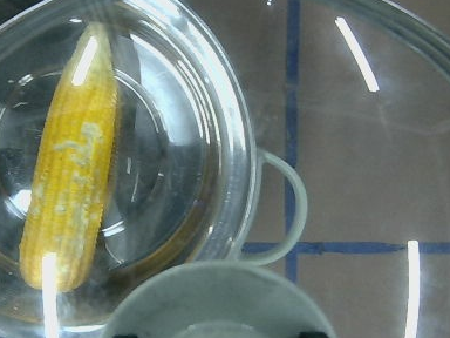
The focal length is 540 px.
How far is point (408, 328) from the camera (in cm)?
45.2
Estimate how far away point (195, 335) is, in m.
0.132
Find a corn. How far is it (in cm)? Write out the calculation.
Pixel: (69, 183)
Opposite edges: (38, 149), (109, 163)
Apparent span = sqrt((109 - 38)**2 + (163 - 149)**2) = 72 px
Real span ~ 4.0 cm
Depth = focal length * real span / apparent span = 540 * 4.0 / 72 = 30.0 cm
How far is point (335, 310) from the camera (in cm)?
45.1
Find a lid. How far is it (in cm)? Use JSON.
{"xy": [421, 254], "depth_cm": 44.6}
